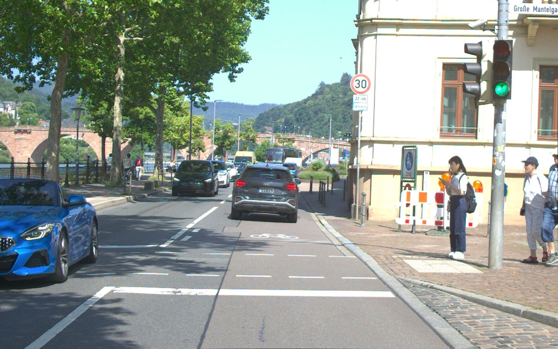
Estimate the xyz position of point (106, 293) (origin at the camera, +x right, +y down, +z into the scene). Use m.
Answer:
(-1.92, 1.37, 11.20)

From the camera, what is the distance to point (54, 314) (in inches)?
390

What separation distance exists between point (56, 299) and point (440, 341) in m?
4.45

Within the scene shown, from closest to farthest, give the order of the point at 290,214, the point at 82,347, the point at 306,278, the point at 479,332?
the point at 82,347, the point at 479,332, the point at 306,278, the point at 290,214

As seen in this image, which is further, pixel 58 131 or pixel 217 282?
pixel 58 131

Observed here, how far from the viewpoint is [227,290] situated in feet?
39.4

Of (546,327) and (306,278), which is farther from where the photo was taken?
(306,278)

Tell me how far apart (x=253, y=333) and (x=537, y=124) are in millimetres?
20483

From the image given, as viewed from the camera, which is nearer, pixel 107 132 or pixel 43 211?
pixel 43 211

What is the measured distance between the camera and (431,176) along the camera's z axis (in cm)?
2817

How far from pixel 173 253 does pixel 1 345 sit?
8.07 meters

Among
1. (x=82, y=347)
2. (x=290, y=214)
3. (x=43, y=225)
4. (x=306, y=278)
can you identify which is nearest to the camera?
(x=82, y=347)

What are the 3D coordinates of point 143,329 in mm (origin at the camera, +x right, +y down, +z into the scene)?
(-1216, 1437, 9082)

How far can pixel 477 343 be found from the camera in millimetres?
8504

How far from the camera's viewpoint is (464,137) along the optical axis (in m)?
28.2

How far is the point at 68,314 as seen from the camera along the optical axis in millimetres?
9833

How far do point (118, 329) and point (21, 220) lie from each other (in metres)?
3.72

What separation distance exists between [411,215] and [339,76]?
14.4 ft

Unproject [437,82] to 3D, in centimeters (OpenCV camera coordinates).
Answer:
(455, -249, 2819)

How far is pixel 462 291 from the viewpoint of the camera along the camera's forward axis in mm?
11596

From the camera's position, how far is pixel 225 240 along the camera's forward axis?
19.0 metres

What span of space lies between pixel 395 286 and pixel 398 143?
16.1 m

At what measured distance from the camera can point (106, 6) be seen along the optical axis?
35.3 m
